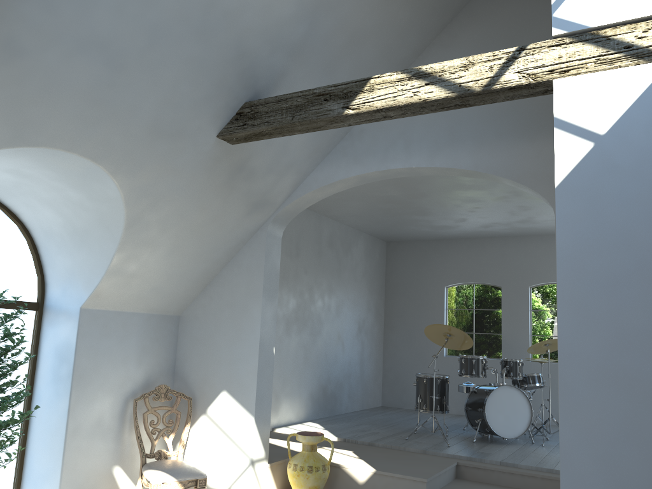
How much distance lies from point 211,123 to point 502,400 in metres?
4.86

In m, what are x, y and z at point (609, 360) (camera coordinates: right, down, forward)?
(1.34, 0.55, 2.68)

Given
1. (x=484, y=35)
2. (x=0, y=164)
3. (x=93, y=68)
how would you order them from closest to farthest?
(x=93, y=68) → (x=0, y=164) → (x=484, y=35)

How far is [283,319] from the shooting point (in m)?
7.38

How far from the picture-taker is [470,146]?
4.53 meters

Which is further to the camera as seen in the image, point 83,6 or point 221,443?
point 221,443

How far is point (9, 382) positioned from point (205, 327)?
6.06 ft

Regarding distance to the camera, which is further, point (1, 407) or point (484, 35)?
point (484, 35)

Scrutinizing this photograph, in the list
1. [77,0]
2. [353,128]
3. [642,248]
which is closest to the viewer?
[642,248]

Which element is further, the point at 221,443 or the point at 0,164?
the point at 221,443

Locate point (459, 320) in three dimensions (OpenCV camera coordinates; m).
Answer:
(2.28, 1.30, 9.64)

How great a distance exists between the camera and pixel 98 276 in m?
4.66

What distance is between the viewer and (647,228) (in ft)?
8.84

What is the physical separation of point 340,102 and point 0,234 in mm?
3111

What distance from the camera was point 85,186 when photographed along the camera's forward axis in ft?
13.5

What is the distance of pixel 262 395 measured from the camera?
17.2ft

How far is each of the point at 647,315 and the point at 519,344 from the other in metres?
6.68

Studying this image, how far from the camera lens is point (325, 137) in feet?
16.3

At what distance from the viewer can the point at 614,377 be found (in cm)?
266

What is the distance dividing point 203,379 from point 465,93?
12.1ft

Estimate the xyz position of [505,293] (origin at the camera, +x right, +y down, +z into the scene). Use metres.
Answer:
(2.94, 0.80, 9.24)

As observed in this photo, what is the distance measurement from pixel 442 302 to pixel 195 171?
251 inches

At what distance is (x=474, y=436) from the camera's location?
283 inches
